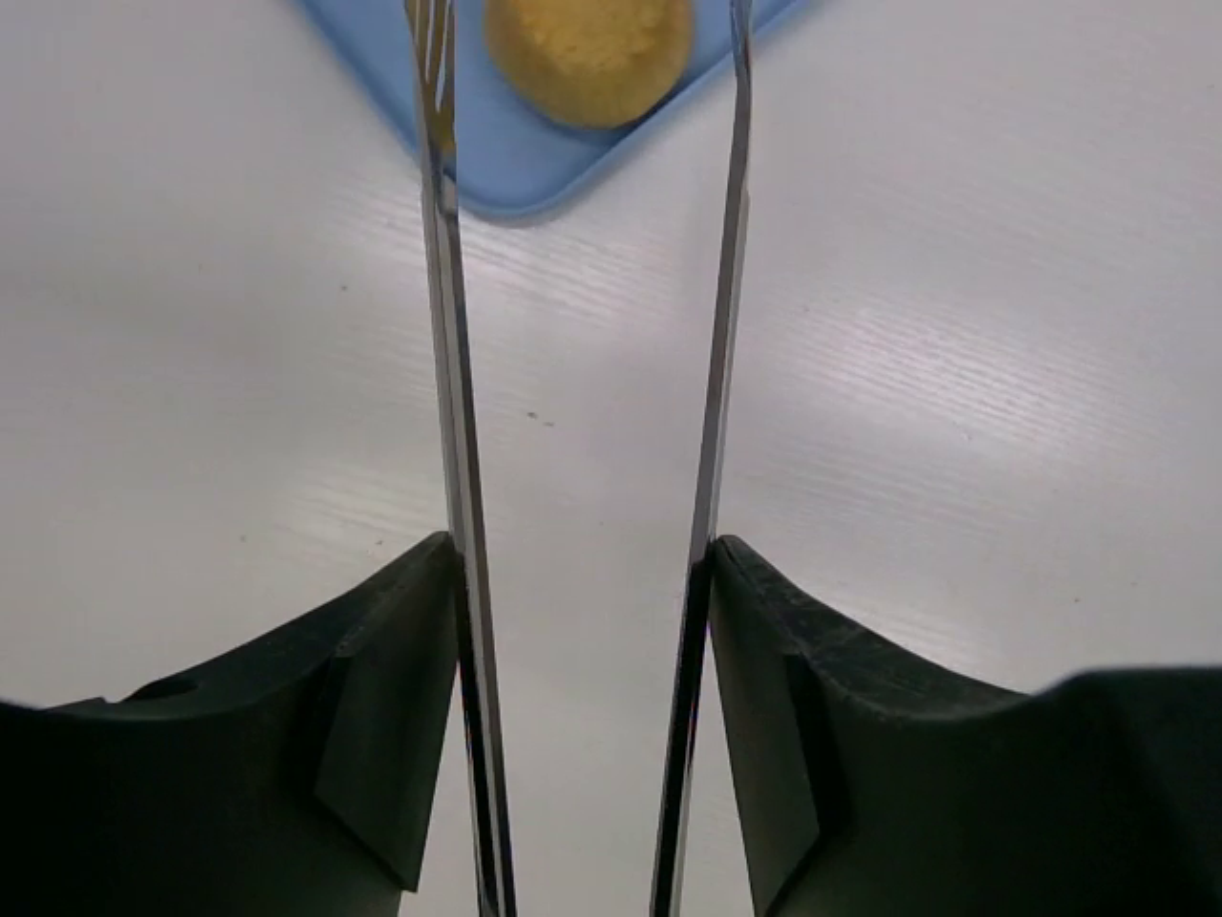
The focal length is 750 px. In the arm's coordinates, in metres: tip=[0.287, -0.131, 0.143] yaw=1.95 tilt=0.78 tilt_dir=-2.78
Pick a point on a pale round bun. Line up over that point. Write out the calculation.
Pale round bun: pixel (592, 62)
Where the gripper would land: (595, 474)
Error right in the picture: about 0.001 m
Error up in the picture: about 0.129 m
Picture right, in the arm's axes = (cos(yaw), sin(yaw)) = (cos(1.95), sin(1.95)) = (-0.370, 0.929)
Picture up, in the arm's axes = (-sin(yaw), cos(yaw)) = (-0.929, -0.370)
Move = error right * picture right + error up * picture up = 0.001 * (-0.370, 0.929) + 0.129 * (-0.929, -0.370) = (-0.120, -0.047) m
New position = tip + move = (0.287, -0.131) + (-0.120, -0.047) = (0.167, -0.178) m
Length of the move = sqrt((-0.120)^2 + (-0.047)^2) = 0.129 m
Already lined up (within 0.02 m)? 0.129 >= 0.02, so no
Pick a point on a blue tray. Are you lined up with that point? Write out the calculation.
Blue tray: pixel (524, 163)
Where the gripper would land: (595, 474)
Error right in the picture: about -0.025 m
Error up in the picture: about 0.111 m
Picture right, in the arm's axes = (cos(yaw), sin(yaw)) = (cos(1.95), sin(1.95)) = (-0.370, 0.929)
Picture up, in the arm's axes = (-sin(yaw), cos(yaw)) = (-0.929, -0.370)
Move = error right * picture right + error up * picture up = -0.025 * (-0.370, 0.929) + 0.111 * (-0.929, -0.370) = (-0.094, -0.064) m
New position = tip + move = (0.287, -0.131) + (-0.094, -0.064) = (0.193, -0.195) m
Length of the move = sqrt((-0.094)^2 + (-0.064)^2) = 0.114 m
Lined up (within 0.02 m)? 0.114 >= 0.02, so no
